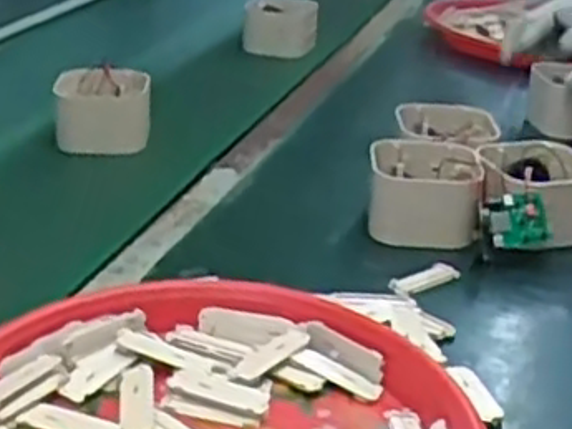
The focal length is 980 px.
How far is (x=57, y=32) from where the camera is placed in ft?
4.38

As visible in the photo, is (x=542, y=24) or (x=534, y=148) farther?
(x=542, y=24)

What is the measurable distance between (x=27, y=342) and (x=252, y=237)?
0.824ft

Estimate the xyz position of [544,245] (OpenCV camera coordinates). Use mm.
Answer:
(198, 24, 757)

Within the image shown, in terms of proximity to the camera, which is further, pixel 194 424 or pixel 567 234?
pixel 567 234

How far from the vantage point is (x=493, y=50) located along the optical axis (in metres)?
1.26

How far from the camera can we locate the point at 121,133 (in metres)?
0.92

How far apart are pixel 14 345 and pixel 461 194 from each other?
0.35 m

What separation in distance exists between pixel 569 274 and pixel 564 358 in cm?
11.6

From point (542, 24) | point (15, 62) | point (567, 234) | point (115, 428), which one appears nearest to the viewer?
point (115, 428)

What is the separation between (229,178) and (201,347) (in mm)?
273

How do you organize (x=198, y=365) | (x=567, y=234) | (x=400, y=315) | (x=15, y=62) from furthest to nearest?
(x=15, y=62), (x=567, y=234), (x=400, y=315), (x=198, y=365)

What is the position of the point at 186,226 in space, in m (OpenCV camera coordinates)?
(-0.078, 0.009, 0.768)

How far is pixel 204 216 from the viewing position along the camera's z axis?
2.581 ft

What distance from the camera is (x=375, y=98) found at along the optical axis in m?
1.09

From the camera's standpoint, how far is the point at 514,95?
113.7 centimetres

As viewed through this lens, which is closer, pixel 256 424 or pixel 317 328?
pixel 256 424

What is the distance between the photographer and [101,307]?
610 mm

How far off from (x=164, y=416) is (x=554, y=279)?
0.33m

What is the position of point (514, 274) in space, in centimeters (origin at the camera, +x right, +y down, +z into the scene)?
(17.0, 4.4, 73.6)

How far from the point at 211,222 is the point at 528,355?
0.27 m

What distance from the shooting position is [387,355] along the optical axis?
0.59 m

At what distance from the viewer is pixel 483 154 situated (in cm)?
80.1
